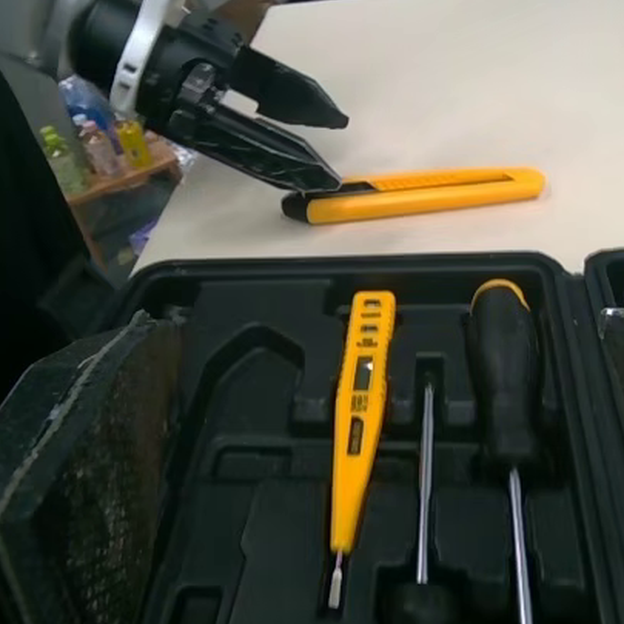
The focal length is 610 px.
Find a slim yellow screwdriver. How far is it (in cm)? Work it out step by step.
Position in the image: (359, 410)
Edges: (334, 446), (375, 452)
Size in the image = √((375 - 334)² + (452 - 446)²) = 41 px
True size ≈ 1.4 cm
Depth = focal length · true size / size in the image = 610 · 1.4 / 41 = 20.8 cm
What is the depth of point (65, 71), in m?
0.286
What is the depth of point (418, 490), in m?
0.187
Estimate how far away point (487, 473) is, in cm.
19.1
